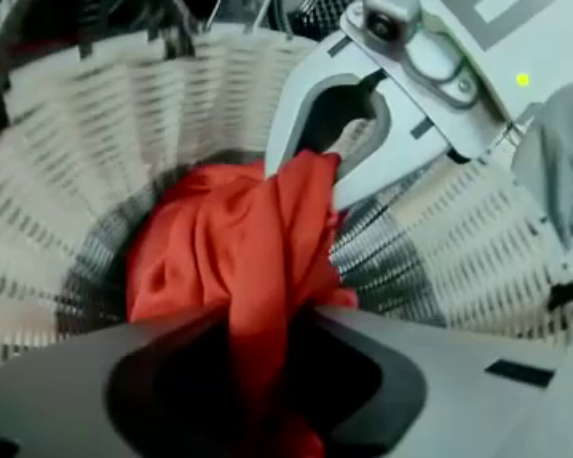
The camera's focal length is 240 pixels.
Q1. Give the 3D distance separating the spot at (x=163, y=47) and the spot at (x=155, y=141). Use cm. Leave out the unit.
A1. 7.9

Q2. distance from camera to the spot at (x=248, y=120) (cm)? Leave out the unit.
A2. 23.0

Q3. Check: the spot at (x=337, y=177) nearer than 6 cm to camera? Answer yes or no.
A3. No

